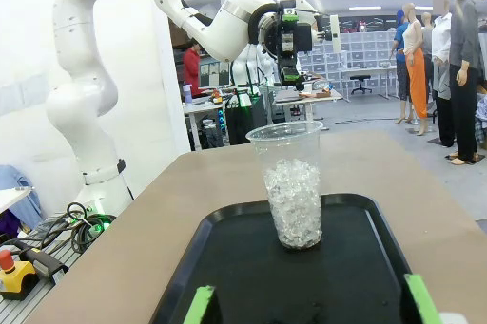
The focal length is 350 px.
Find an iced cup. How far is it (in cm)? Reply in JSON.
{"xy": [289, 185], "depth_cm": 38.0}
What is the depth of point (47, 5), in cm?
158.2
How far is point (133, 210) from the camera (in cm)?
62.1
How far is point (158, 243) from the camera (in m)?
0.479
